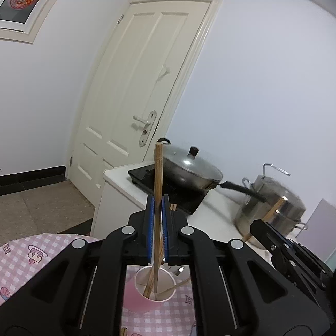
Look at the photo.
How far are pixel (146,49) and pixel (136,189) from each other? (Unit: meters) The distance is about 0.999 meters.
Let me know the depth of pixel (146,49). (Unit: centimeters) Looks like 92.2 centimeters.
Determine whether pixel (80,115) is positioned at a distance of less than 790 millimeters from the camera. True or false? false
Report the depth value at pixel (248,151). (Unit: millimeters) I'd estimate 780 millimeters.
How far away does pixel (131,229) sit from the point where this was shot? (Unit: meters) Looks like 0.080 meters.
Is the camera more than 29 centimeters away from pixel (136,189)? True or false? true
